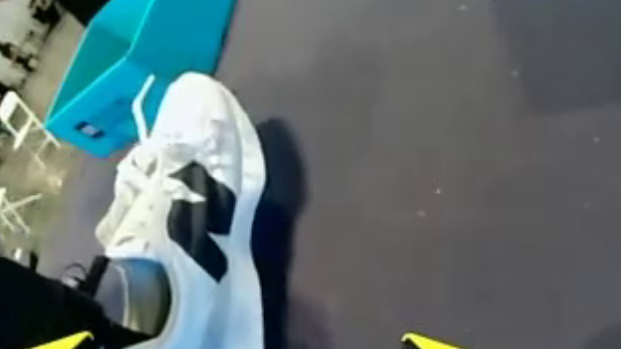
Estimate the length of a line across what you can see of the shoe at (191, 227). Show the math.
True size: about 12.7 cm
Edges: (98, 226), (250, 228)
Apparent size = sqrt((250 - 98)^2 + (228 - 226)^2) = 152 px
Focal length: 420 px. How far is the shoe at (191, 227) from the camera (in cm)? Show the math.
Depth = focal length * true size / apparent size = 420 * 12.7 / 152 = 35.1 cm
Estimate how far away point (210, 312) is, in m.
0.311
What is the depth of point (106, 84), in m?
0.586
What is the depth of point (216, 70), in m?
0.627
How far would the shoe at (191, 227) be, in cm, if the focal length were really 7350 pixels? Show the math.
Depth = focal length * true size / apparent size = 7350 * 12.7 / 152 = 614.1 cm
